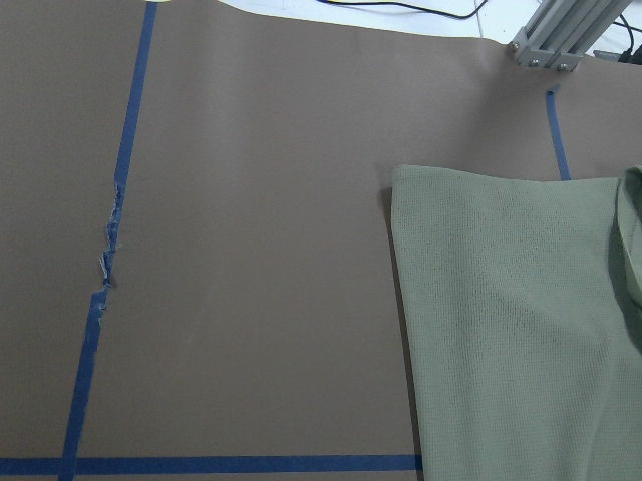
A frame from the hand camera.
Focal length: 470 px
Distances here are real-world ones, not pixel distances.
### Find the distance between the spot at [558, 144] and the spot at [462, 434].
about 294 millimetres

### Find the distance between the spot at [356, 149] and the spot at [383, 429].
about 232 millimetres

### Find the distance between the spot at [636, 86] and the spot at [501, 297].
about 318 millimetres

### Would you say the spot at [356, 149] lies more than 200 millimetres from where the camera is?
yes

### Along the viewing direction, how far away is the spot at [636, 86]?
about 508 millimetres

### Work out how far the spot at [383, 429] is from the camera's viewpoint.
about 330 millimetres

